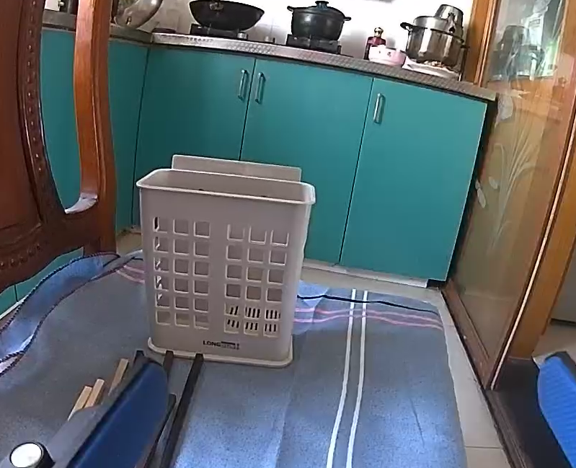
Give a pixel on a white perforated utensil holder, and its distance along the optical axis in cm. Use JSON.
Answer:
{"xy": [227, 262], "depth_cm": 37.3}

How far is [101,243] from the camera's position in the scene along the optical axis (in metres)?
0.502

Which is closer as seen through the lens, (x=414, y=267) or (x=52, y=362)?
(x=52, y=362)

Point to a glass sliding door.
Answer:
(535, 110)

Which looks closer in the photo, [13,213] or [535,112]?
[13,213]

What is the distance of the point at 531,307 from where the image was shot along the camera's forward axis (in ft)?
3.496

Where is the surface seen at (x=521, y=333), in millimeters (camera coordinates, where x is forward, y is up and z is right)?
(1126, -291, 664)

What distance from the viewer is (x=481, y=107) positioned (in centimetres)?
145.3

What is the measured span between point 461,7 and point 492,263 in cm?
129.7

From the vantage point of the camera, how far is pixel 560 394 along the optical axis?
0.289 feet

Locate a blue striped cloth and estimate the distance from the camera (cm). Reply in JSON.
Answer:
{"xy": [334, 450], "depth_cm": 30.1}

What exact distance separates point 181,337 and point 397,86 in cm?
132.1

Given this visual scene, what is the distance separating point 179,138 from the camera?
160.4 cm

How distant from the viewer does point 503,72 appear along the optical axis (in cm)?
142.9

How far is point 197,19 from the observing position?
1654 millimetres

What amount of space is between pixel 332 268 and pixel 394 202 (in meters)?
0.353

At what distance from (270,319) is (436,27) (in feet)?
5.675

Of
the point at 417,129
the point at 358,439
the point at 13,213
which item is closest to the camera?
the point at 358,439

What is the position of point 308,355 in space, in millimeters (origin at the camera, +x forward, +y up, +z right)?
(416, -116, 18)

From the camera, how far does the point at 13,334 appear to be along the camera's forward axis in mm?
367
